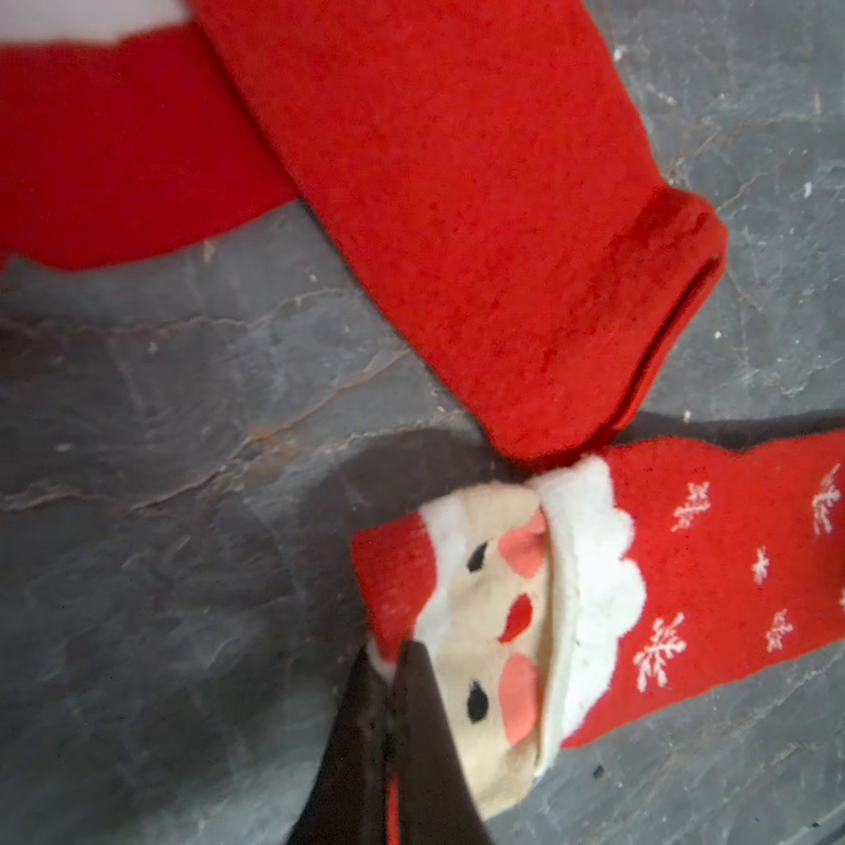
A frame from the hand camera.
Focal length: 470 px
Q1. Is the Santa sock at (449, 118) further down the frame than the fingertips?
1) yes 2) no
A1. 2) no

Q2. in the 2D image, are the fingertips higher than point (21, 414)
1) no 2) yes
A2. 1) no

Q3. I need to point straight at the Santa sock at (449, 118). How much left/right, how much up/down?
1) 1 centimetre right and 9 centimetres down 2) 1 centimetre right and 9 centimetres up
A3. 2) 1 centimetre right and 9 centimetres up

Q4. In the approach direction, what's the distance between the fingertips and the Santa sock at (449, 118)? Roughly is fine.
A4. 5 centimetres

